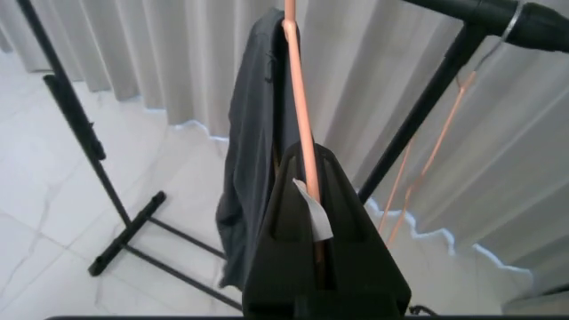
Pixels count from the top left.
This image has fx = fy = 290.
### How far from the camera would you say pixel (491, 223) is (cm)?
Approximately 117.3 cm.

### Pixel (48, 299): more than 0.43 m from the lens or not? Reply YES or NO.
YES.

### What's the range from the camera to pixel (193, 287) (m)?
Approximately 1.071 m.

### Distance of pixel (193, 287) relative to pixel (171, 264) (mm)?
Approximately 130 mm.

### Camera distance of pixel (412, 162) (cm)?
Approximately 114.7 cm.

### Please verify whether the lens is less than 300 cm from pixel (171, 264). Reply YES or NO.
YES.

